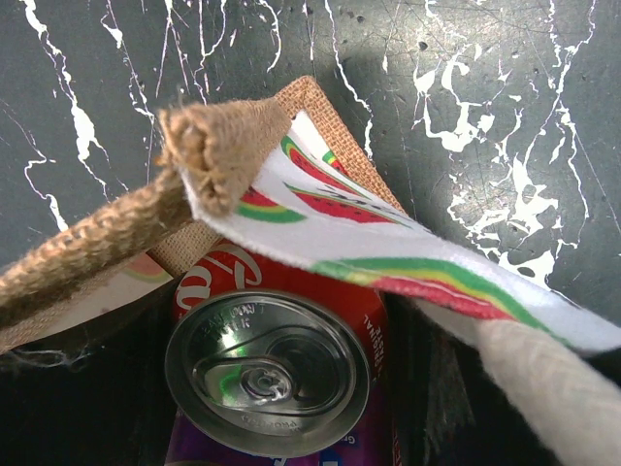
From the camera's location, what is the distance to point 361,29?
0.167 metres

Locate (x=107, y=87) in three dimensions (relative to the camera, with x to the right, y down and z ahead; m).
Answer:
(-0.103, -0.075, 0.190)

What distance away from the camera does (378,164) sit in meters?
0.188

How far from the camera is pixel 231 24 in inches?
6.77

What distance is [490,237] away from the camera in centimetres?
19.5

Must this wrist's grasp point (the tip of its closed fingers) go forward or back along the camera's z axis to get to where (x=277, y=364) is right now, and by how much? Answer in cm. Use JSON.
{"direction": "back", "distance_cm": 5.6}

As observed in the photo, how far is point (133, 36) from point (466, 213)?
18.3 cm

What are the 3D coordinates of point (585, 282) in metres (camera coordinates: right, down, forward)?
(0.144, 0.024, 0.198)

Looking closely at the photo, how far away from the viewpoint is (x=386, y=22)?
0.164m

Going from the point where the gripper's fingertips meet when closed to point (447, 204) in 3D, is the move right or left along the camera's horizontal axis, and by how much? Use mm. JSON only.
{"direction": "right", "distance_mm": 77}

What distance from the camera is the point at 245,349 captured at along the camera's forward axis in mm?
94

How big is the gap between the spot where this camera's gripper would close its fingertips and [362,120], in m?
0.085

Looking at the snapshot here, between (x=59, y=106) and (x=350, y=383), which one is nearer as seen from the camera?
(x=350, y=383)

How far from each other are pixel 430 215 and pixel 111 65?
17.5 centimetres

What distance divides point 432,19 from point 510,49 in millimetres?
36

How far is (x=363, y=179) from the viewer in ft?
0.621

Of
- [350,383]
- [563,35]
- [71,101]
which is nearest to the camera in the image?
[350,383]

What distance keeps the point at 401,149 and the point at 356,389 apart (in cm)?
12.6

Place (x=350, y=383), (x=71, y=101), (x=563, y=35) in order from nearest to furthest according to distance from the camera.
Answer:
(x=350, y=383), (x=563, y=35), (x=71, y=101)

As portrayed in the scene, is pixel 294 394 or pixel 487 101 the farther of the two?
pixel 487 101

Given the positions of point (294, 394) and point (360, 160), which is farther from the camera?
point (360, 160)

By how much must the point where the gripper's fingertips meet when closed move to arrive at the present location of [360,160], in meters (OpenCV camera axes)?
(0.032, -0.054, 0.036)

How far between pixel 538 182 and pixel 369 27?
0.107 m

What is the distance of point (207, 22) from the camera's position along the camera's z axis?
0.173 metres

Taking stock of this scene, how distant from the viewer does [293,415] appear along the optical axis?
0.097 meters

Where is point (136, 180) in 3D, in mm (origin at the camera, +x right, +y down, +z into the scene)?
(-95, -31, 207)

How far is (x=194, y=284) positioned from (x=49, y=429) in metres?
0.055
